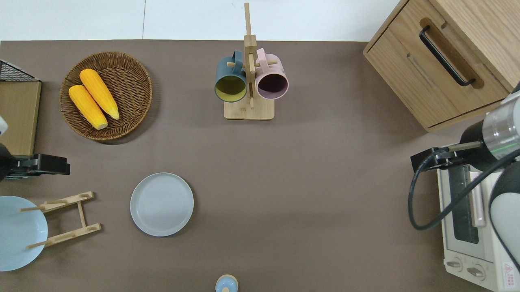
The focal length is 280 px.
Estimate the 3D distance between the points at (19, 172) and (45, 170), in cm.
4.3
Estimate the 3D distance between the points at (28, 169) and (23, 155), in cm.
2.6
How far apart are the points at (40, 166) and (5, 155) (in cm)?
4.5
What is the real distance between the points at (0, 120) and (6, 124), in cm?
0.8
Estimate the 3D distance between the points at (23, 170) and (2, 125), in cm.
11.0
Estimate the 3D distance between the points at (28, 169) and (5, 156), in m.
0.043
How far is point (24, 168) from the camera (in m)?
0.441
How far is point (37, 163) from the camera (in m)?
0.437
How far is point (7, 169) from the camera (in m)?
0.417
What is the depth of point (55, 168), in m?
0.467
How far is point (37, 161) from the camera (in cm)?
43.8
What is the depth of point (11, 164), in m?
0.422
